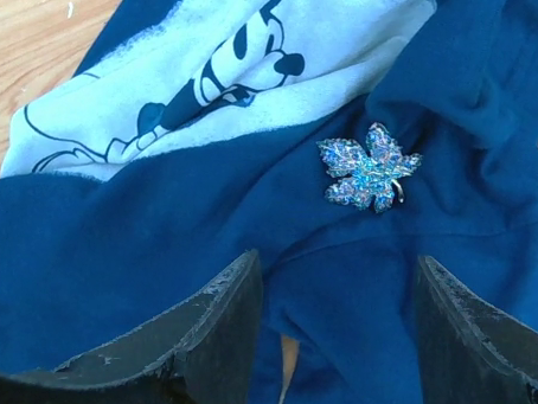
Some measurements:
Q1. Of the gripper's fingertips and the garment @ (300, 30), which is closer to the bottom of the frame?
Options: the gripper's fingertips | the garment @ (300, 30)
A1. the gripper's fingertips

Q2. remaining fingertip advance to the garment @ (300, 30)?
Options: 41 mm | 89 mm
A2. 89 mm

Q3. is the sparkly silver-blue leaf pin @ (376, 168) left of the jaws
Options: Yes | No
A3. No

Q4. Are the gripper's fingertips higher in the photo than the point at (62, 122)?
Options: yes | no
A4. no

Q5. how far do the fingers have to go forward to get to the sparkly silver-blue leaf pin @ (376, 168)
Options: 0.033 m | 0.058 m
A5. 0.058 m

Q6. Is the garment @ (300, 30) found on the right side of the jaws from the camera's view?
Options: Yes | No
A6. No

